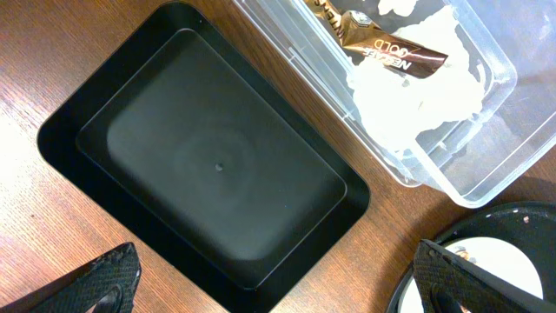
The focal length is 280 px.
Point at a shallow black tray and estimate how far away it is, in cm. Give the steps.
Position in the image: (176, 138)
Edges: (102, 66), (307, 270)
Span in pixels = √((307 − 102)² + (270 − 66)²) = 289 px
Physical span ≈ 27.6 cm
Depth = focal length × physical span / span in pixels = 280 × 27.6 / 289 = 26.7 cm
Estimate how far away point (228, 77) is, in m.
0.292
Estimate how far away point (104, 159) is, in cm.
28.5
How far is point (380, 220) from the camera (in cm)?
33.2
